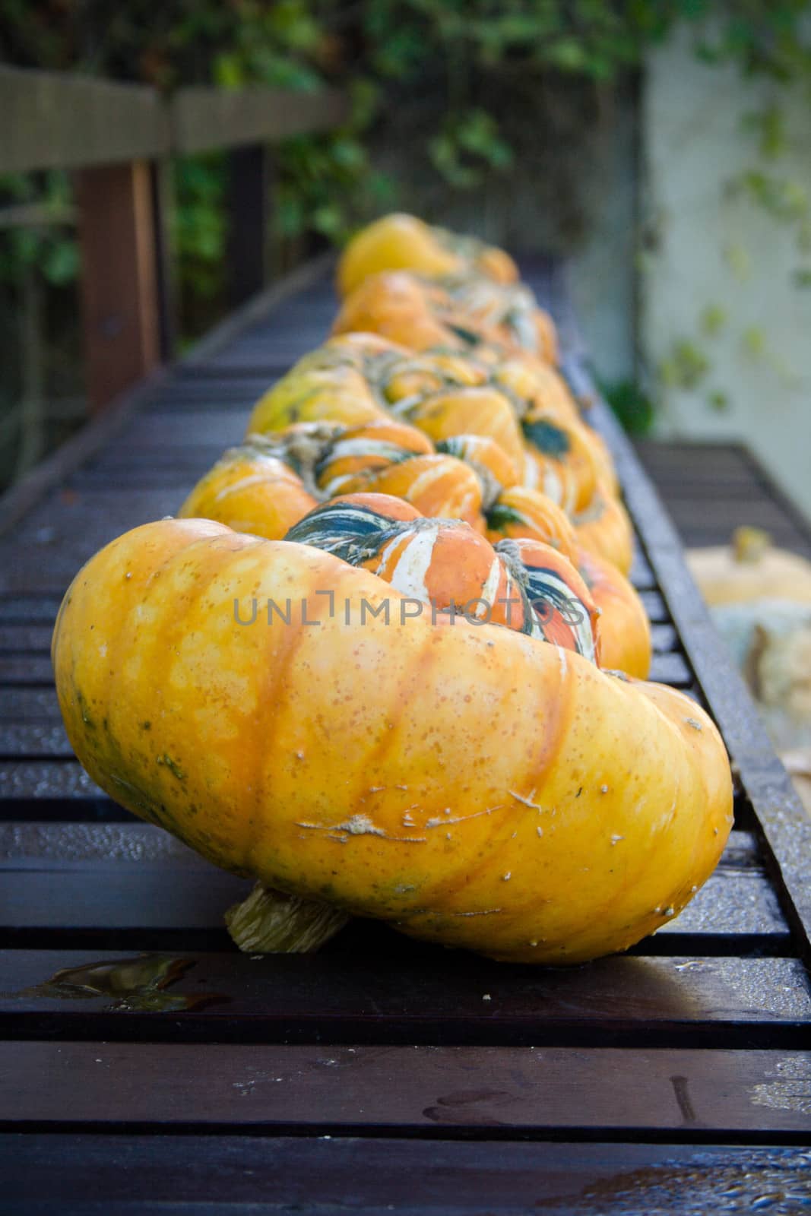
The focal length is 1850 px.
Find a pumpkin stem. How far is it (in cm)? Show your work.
Location: (282, 923)
Endpoints: (225, 922), (346, 923)
Apparent size = √((346 − 225)² + (923 − 922)²) = 121 px
Actual size ≈ 4.7 cm
Depth = focal length × actual size ÷ apparent size = 1850 × 4.7 ÷ 121 = 71.9 cm
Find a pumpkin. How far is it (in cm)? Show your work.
Location: (383, 748)
Endpoints: (57, 626), (714, 865)
Apparent size = √((714 − 57)² + (865 − 626)²) = 699 px
Actual size ≈ 25.3 cm
Depth = focal length × actual size ÷ apparent size = 1850 × 25.3 ÷ 699 = 67.0 cm
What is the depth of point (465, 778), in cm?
65.9
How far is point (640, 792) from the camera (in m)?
0.681
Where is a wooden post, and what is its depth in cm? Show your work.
Location: (118, 277)
Endpoints: (118, 166), (118, 392)
Apparent size = 392 − 166 = 226 px
Actual size ≈ 20.4 cm
Depth = focal length × actual size ÷ apparent size = 1850 × 20.4 ÷ 226 = 167.0 cm
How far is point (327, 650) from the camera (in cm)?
65.8
